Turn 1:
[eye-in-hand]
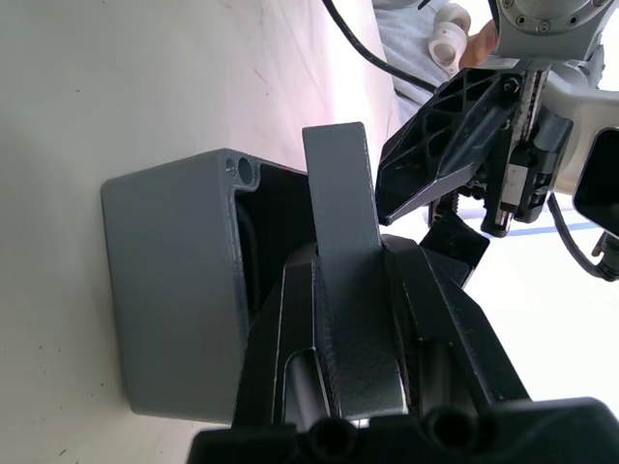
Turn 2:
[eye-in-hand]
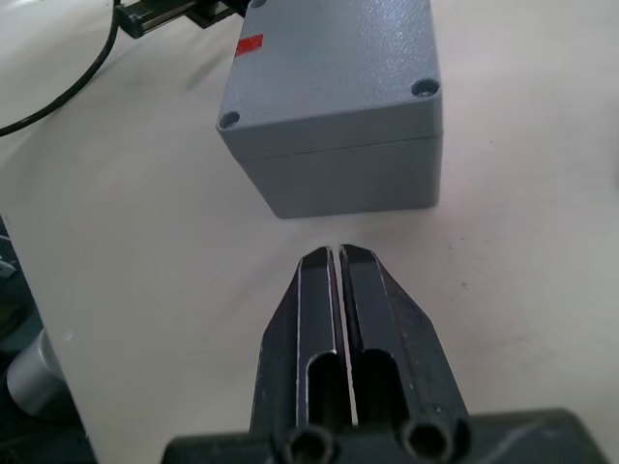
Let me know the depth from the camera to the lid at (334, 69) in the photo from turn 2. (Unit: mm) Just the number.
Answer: 115
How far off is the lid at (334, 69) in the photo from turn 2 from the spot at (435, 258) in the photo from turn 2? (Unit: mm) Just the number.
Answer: 71
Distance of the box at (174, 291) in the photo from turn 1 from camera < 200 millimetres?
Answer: yes
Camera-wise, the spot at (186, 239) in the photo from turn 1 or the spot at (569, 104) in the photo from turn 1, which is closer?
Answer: spot at (186, 239) in the photo from turn 1
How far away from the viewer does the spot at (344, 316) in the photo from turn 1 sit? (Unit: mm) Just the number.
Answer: 92
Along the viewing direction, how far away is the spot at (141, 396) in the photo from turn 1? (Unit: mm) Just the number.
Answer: 105
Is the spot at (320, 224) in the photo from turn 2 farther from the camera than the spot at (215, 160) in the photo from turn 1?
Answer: yes
